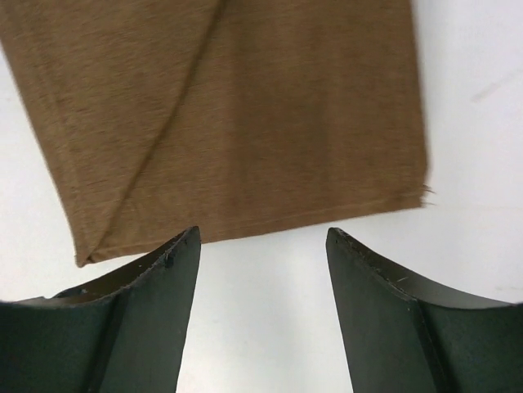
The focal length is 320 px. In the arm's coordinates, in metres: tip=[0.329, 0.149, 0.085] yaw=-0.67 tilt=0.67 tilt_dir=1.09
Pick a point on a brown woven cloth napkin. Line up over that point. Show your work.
Brown woven cloth napkin: pixel (234, 118)
Where the gripper would land: (278, 193)
Error right in the picture ≈ -0.029 m
Error up in the picture ≈ 0.051 m
Picture right, in the arm's axes = (cos(yaw), sin(yaw)) = (cos(-0.67), sin(-0.67)) = (0.784, -0.621)
Picture up, in the arm's axes = (-sin(yaw), cos(yaw)) = (0.621, 0.784)
Move = error right × picture right + error up × picture up = -0.029 × (0.784, -0.621) + 0.051 × (0.621, 0.784) = (0.009, 0.058) m
New position = tip + move = (0.329, 0.149) + (0.009, 0.058) = (0.338, 0.207) m
Distance to move = √(0.009² + 0.058²) = 0.059 m
Lined up before moving (within 0.02 m)? 0.059 ≥ 0.02, so no
